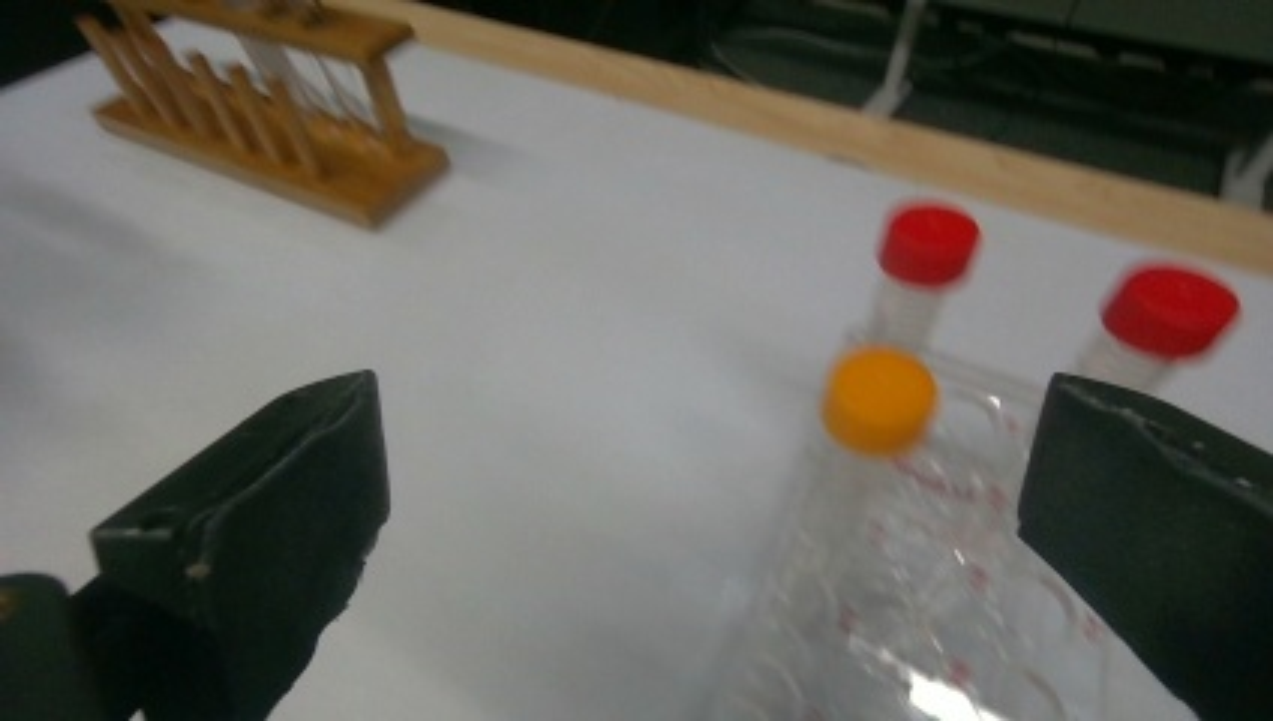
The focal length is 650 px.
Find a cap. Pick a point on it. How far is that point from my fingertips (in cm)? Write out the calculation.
Where the fingertips would meet: at (686, 410), depth ~ 11.2 cm
Cap: at (881, 389), depth ~ 12.5 cm
Ahead = object depth - fingertip depth = 12.5 - 11.2 = 1.3 cm
Right of the fingertips ~ 3.8 cm
Down from the fingertips ~ -0.3 cm
Total distance = sqrt(ahead**2 + right**2 + down**2) = sqrt(1.3**2 + 3.8**2 + (-0.3)**2) = 4.0 cm
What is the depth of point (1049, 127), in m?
1.515
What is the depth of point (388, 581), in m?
0.227
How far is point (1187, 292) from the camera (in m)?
0.132
